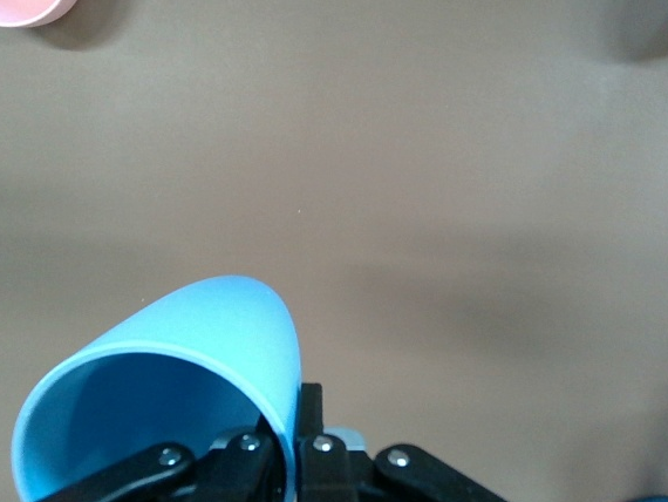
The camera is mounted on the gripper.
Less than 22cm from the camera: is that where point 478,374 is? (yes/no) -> No.
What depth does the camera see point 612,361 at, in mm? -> 515mm.
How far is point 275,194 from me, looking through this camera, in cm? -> 47.1cm.
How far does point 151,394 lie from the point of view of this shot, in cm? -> 17.5cm.
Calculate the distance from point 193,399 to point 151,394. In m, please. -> 0.021m.
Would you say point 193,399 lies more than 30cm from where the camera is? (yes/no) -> No.
